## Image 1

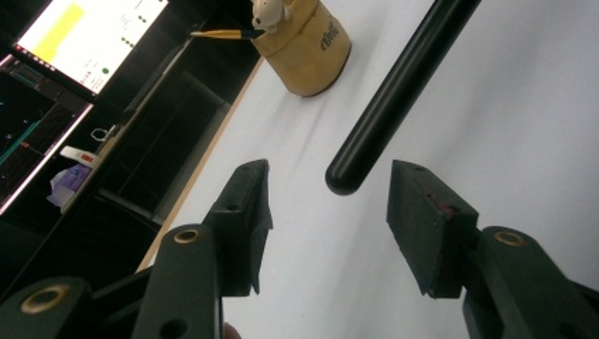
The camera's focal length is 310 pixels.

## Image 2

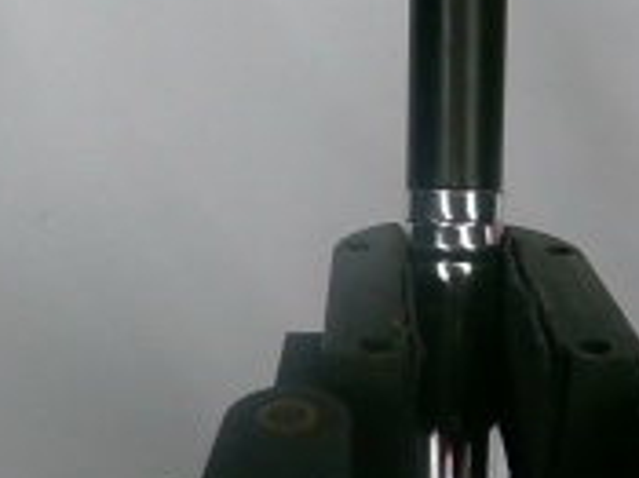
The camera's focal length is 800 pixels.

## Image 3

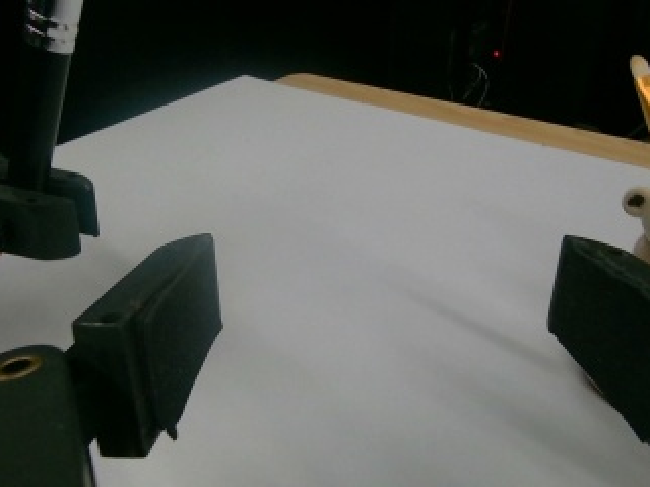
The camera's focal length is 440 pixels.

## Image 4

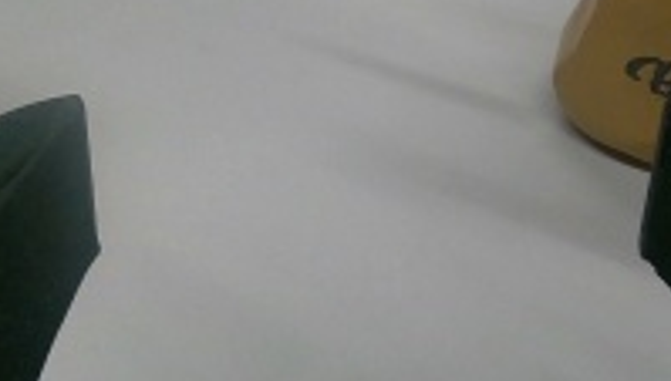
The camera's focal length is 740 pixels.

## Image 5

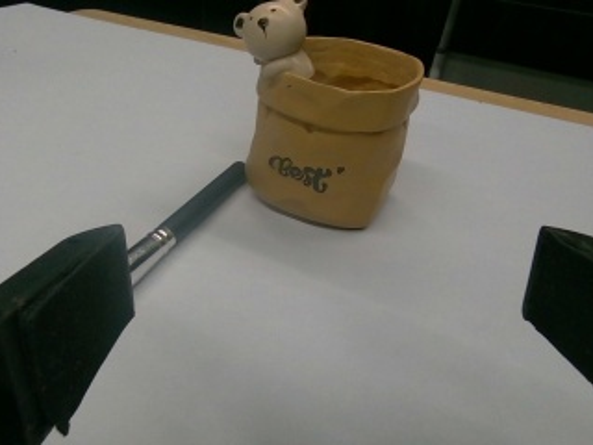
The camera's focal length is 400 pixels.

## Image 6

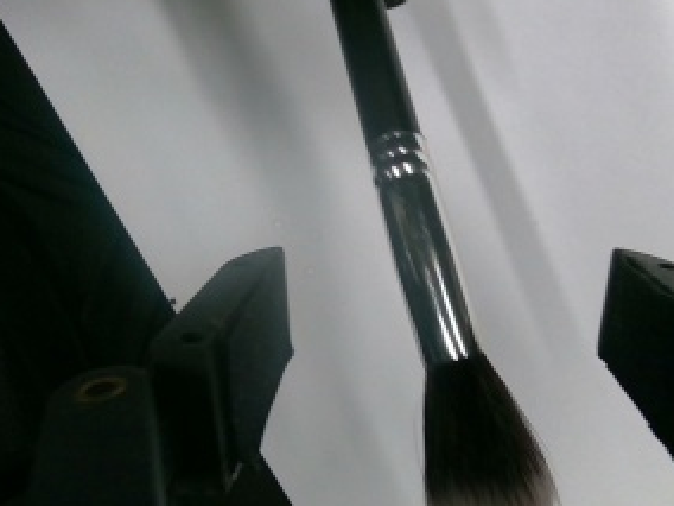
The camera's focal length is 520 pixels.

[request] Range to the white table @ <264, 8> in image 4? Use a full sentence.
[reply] The distance between the lens and the white table @ <264, 8> in image 4 is 0.275 m.
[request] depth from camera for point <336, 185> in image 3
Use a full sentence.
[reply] Seen from the camera, point <336, 185> in image 3 lies at a depth of 0.350 m.
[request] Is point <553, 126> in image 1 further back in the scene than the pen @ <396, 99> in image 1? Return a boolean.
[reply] true
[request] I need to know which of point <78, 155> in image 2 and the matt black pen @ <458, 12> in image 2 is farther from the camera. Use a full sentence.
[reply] Given point <78, 155> in image 2 and the matt black pen @ <458, 12> in image 2, the farther one from the lens is point <78, 155> in image 2.
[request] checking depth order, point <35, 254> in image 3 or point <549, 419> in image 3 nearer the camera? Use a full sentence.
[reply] Between point <35, 254> in image 3 and point <549, 419> in image 3, the one more in the foreground is point <35, 254> in image 3.
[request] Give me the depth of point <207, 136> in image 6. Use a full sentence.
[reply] From the look of it, point <207, 136> in image 6 is 0.209 m from the camera.
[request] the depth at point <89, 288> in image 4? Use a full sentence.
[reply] The camera sees point <89, 288> in image 4 at a depth of 0.187 m.
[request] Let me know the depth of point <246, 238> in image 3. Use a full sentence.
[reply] From the lens, point <246, 238> in image 3 is about 0.304 m away.
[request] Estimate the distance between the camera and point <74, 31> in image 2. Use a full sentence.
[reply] Point <74, 31> in image 2 is at a depth of 0.195 m.
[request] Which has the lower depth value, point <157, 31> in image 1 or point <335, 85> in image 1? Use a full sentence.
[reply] Between point <157, 31> in image 1 and point <335, 85> in image 1, the lens is nearest to point <335, 85> in image 1.
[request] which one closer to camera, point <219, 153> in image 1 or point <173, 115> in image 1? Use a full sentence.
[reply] Out of point <219, 153> in image 1 and point <173, 115> in image 1, closest to the camera is point <219, 153> in image 1.
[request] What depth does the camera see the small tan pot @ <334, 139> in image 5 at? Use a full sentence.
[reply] Looking through the camera, the small tan pot @ <334, 139> in image 5 is about 0.179 m away.
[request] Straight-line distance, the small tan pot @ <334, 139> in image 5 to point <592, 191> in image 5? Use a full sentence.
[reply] The distance of the small tan pot @ <334, 139> in image 5 from point <592, 191> in image 5 is about 0.190 m.
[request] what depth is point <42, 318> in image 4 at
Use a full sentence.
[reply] The scene depth at point <42, 318> in image 4 is 0.077 m.
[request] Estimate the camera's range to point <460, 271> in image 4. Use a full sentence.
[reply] The scene depth at point <460, 271> in image 4 is 0.181 m.
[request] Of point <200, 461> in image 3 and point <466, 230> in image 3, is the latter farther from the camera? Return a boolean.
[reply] true
